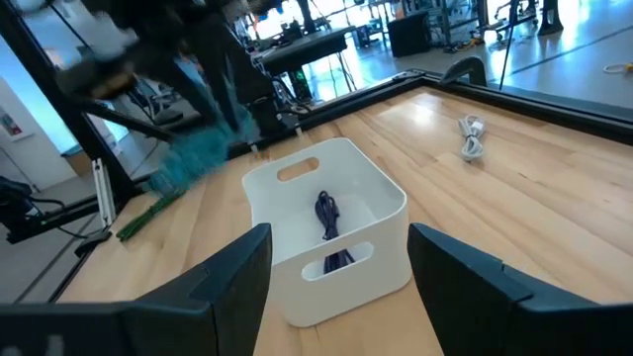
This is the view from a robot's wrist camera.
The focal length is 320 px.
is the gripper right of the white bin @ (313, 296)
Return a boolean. true
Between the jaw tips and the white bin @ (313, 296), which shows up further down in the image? the white bin @ (313, 296)
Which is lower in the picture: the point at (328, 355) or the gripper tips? the point at (328, 355)
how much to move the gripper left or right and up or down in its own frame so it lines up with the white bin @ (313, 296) left: 0.5 in; down: 5.0 in
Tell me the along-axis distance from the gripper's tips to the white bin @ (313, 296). 4.6 in
